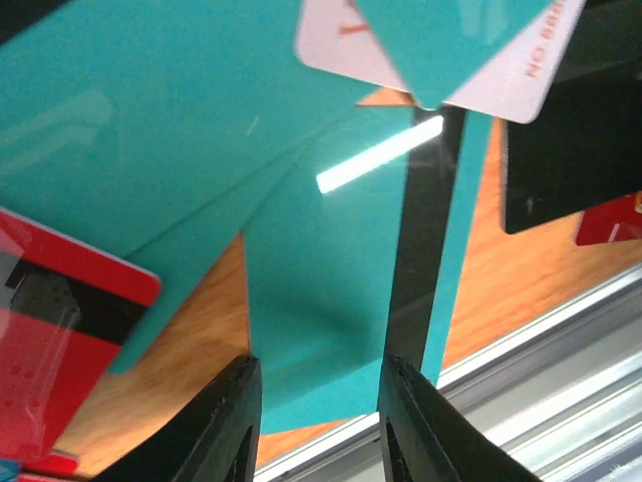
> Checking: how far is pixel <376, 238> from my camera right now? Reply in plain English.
From the lens, pixel <376, 238> is about 88 mm away.
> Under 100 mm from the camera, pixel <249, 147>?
yes
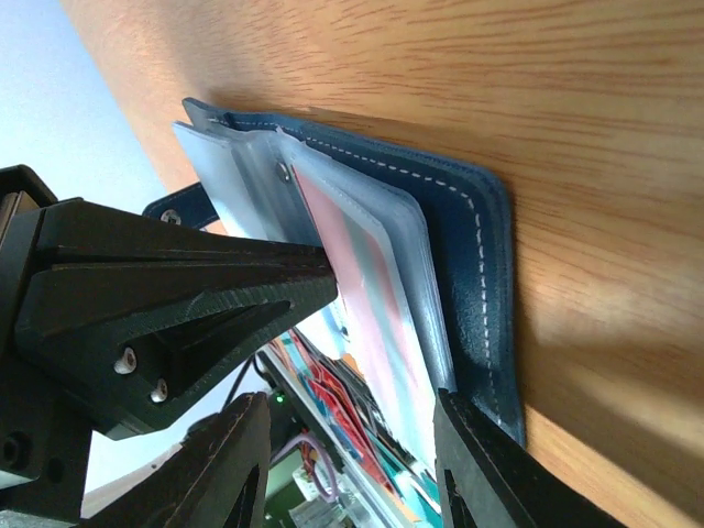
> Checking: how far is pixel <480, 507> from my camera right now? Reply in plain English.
From the lens, pixel <480, 507> is about 68 mm away.
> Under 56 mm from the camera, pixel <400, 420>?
no
